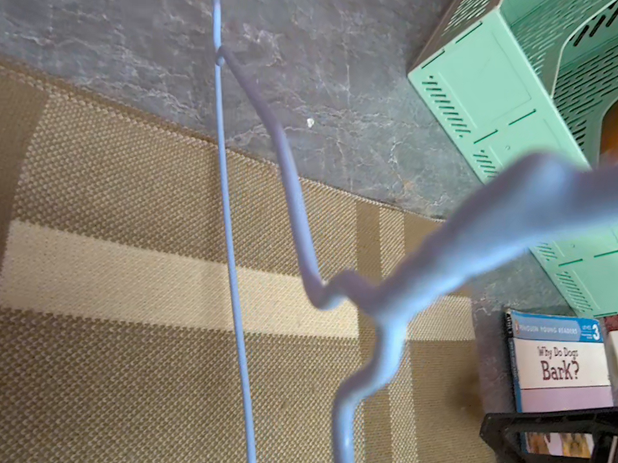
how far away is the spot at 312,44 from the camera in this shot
It's about 32.1 centimetres away.
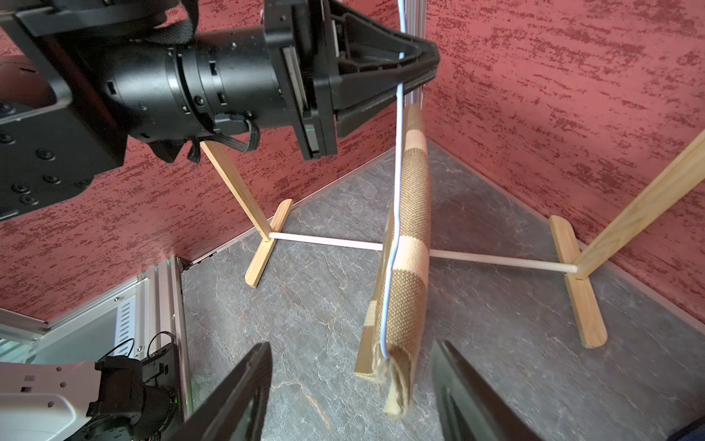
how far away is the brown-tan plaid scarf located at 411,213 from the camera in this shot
It's about 20.5 centimetres away.
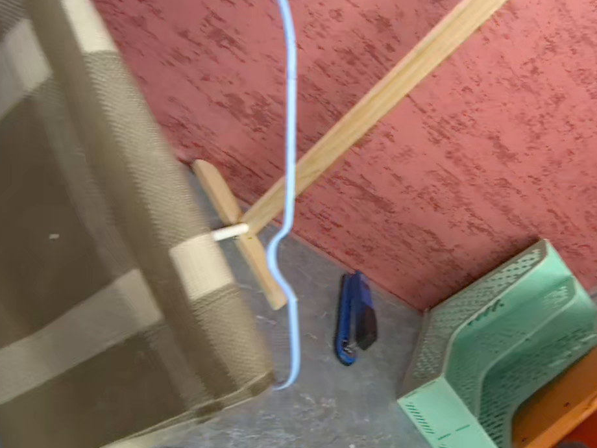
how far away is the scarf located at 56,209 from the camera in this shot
It's about 29.2 centimetres away.
